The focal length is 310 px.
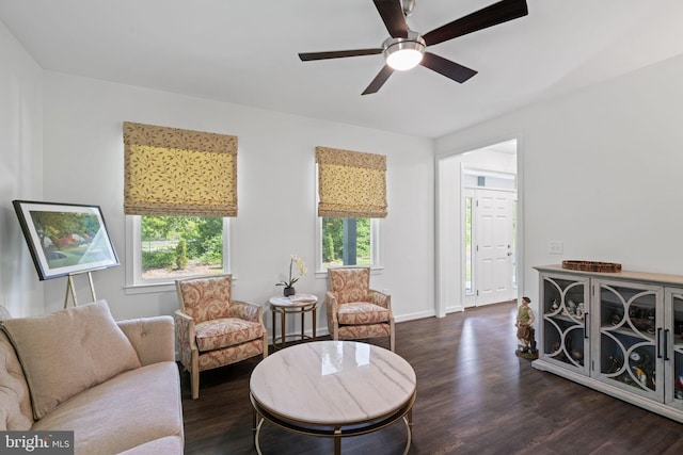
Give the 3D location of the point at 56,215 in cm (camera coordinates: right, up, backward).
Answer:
(-217, 9, -234)

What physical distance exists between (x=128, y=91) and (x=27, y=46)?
0.72 metres

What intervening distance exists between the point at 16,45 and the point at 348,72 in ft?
8.16

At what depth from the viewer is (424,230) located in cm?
473

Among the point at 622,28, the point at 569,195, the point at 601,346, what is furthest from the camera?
the point at 569,195

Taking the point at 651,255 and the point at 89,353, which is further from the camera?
the point at 651,255

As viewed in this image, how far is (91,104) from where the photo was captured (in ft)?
9.36

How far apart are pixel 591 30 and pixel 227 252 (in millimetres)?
3643

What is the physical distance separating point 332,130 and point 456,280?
3126 millimetres

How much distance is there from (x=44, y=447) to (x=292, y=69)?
2.78m

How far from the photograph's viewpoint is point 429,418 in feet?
7.14

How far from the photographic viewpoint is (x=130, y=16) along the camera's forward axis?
6.63 feet

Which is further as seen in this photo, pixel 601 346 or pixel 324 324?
pixel 324 324

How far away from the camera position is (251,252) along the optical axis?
3.51 metres

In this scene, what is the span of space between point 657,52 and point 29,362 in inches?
180

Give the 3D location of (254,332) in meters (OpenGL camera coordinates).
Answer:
(-0.78, -0.95, -2.77)

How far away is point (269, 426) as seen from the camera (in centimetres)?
208

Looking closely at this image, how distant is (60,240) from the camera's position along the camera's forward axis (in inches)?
91.6

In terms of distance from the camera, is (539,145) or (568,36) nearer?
(568,36)

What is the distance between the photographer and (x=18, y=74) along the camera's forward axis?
7.54 ft

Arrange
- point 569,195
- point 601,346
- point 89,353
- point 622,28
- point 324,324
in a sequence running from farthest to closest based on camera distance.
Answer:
point 324,324 > point 569,195 > point 601,346 > point 622,28 > point 89,353

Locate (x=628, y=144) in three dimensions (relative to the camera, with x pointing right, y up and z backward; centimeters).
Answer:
(254, 74, -274)

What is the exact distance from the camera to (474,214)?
535cm
